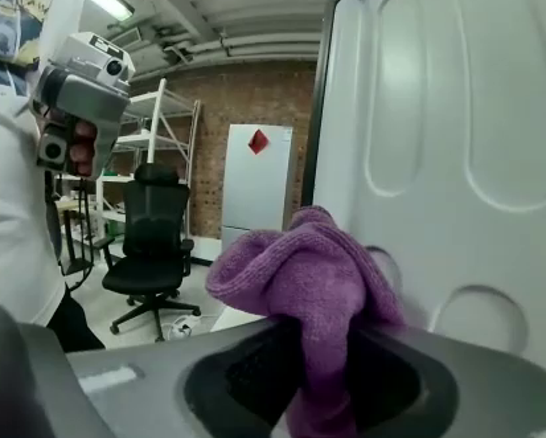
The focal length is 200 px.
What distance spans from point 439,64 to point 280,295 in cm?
14.0

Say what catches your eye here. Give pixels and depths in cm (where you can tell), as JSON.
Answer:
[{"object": "cloth", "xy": [306, 270], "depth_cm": 9.0}, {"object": "moulded liner", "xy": [532, 123]}]

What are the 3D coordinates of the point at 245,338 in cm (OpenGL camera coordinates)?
(-1.3, -4.9, -7.7)

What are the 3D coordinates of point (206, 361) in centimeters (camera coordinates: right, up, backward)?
(-2.5, -4.8, -6.1)

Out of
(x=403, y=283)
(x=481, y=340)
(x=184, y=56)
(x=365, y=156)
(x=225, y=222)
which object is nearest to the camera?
(x=481, y=340)

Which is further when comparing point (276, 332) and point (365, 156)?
point (365, 156)

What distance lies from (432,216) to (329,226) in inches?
1.96

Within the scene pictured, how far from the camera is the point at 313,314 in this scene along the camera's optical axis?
8.4cm

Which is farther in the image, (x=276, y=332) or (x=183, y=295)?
(x=183, y=295)

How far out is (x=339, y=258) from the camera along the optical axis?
9.1 centimetres

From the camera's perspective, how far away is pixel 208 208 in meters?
2.34

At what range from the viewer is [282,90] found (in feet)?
6.25

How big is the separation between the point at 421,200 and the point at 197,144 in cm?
254.9

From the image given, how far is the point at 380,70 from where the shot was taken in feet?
0.31

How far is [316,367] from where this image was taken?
8.6 centimetres

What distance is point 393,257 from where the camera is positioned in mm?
91

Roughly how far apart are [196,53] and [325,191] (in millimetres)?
2671

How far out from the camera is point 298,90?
185.5 cm
